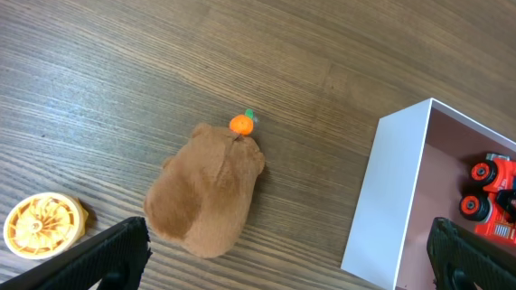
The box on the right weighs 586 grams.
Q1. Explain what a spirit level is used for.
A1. A spirit level is used to check whether a surface is perfectly horizontal or vertical.

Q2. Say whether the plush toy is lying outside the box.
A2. Yes, the plush toy is lying outside the box.

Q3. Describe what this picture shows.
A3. A brown plush toy with a small orange ornament lies on a wood-look surface between a round yellow object with a pale rim and a white-sided box holding a red toy vehicle.

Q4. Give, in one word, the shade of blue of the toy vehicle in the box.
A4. The toy vehicle isn't blue; it's red.

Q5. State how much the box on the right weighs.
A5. The box on the right weighs 586 grams.

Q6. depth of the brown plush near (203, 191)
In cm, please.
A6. 22

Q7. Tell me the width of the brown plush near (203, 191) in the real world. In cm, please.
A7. 8

